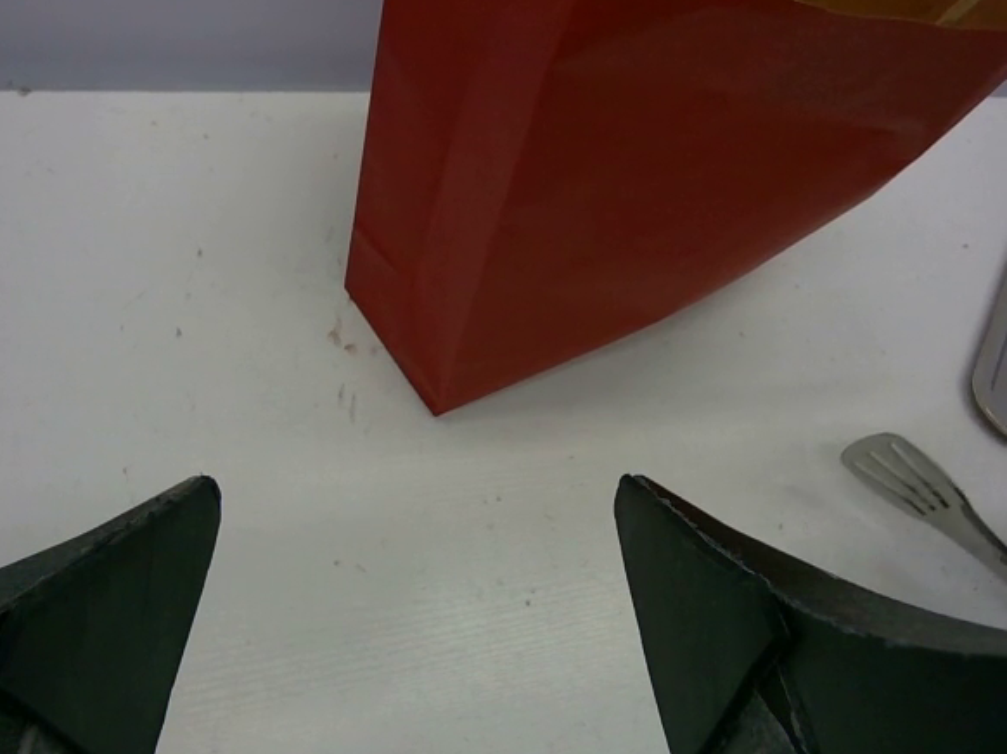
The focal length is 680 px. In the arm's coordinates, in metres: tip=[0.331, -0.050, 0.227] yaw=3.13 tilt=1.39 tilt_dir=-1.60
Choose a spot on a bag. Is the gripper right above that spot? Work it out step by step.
Bag: at (604, 134)
Spot straight below the gripper: (395, 654)
Gap right in the picture: about 0.062 m
Gap up in the picture: about 0.146 m
Picture right, in the arm's axes = (cos(yaw), sin(yaw)) = (cos(3.13), sin(3.13)) = (-1.000, 0.012)
Picture up, in the arm's axes = (-sin(yaw), cos(yaw)) = (-0.012, -1.000)
Move = gap right * picture right + gap up * picture up = 0.062 * (-1.000, 0.012) + 0.146 * (-0.012, -1.000) = (-0.064, -0.145) m
Goal = tip + move = (0.331, -0.050) + (-0.064, -0.145) = (0.267, -0.195) m
Length of the move = sqrt((-0.064)^2 + (-0.145)^2) = 0.158 m
Lined up (within 0.02 m)? 0.158 >= 0.02, so no
